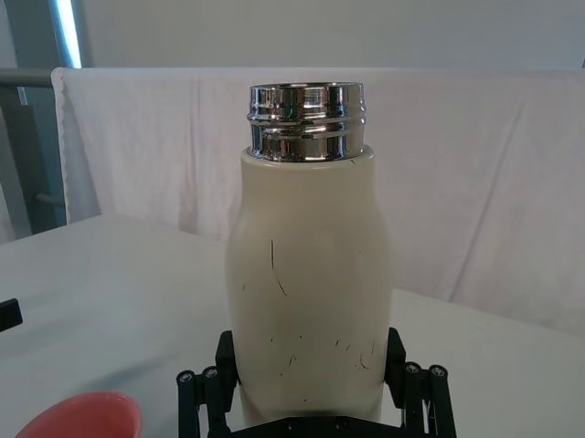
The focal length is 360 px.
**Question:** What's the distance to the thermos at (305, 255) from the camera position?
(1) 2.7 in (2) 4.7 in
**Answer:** 2

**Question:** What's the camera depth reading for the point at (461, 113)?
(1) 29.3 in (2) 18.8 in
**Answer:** 2

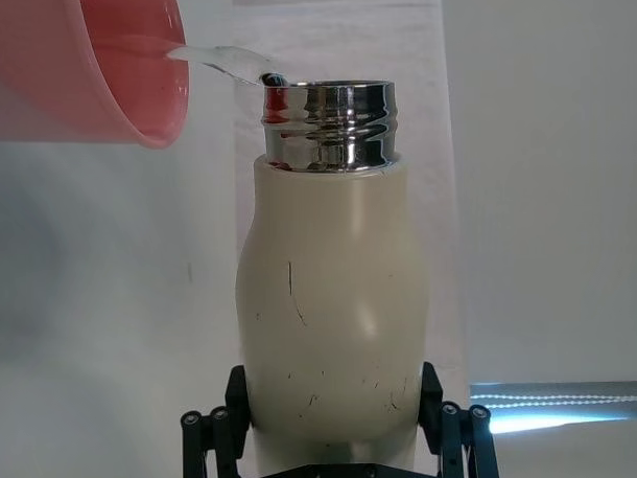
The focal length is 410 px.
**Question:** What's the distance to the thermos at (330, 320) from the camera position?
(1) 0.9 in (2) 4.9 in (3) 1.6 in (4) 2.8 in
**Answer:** 2

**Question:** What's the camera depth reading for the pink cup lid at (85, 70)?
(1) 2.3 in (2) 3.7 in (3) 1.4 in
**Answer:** 2

